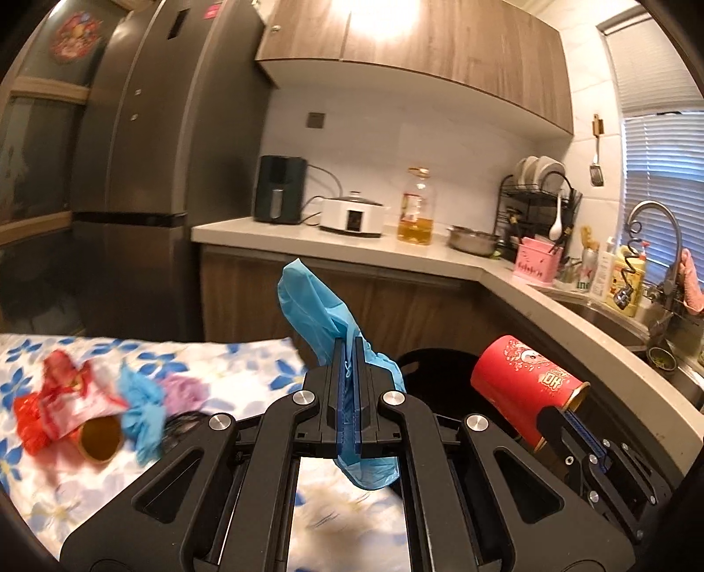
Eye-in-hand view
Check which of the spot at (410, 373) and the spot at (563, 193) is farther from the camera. spot at (563, 193)
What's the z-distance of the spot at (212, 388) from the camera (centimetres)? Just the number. 34.9
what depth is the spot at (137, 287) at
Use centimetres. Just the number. 73.1
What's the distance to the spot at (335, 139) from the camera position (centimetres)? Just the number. 122.3
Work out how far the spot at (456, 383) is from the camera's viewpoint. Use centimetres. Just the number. 42.5
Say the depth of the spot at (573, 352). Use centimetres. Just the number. 34.4
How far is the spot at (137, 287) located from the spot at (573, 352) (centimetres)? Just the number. 121.9
